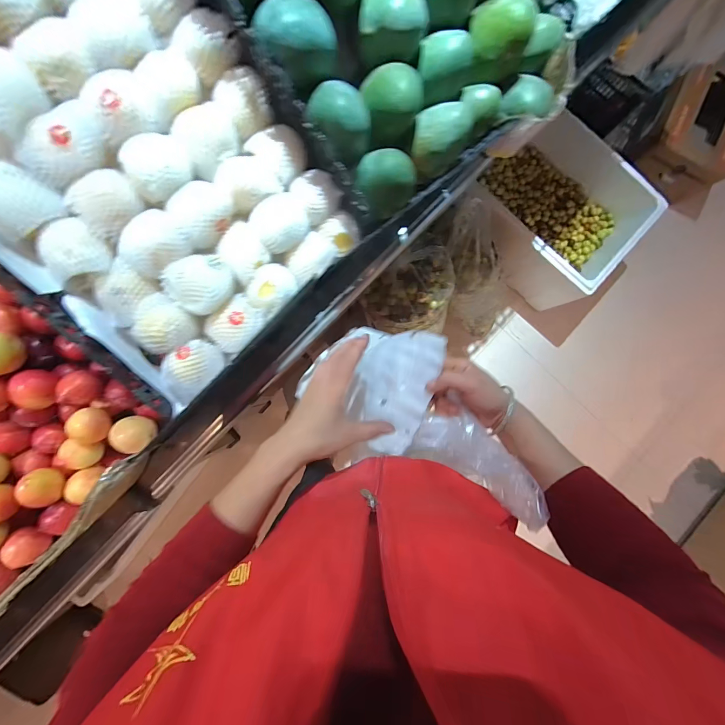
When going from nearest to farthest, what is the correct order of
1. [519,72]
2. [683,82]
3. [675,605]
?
1. [675,605]
2. [519,72]
3. [683,82]

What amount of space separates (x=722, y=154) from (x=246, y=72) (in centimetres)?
167.6

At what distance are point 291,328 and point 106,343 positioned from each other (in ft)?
0.862

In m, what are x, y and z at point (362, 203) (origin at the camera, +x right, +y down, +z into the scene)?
(0.000, -0.229, 0.475)

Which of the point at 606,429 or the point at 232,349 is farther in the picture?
the point at 606,429

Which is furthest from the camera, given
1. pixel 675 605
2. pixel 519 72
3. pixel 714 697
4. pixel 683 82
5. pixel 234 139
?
pixel 683 82

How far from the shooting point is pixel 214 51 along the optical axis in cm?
40.1

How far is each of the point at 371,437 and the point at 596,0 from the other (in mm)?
693

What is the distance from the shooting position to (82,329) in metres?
0.423

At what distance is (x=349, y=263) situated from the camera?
588 millimetres

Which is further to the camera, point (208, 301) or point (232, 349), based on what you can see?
point (232, 349)

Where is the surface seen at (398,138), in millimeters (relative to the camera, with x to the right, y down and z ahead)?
(52, -325, 478)

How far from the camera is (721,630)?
224mm

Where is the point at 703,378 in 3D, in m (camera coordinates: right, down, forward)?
(1.671, 0.078, 1.614)

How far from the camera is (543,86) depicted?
497mm

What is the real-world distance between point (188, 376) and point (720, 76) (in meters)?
1.946

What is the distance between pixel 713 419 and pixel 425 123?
199.7 centimetres

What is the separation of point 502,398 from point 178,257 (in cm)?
45.9

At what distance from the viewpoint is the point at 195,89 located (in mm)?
422

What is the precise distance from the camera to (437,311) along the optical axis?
89.3 cm

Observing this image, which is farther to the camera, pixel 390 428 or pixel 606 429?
pixel 606 429

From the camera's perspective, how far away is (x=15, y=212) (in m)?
0.380

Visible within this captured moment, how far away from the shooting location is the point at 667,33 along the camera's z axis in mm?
816
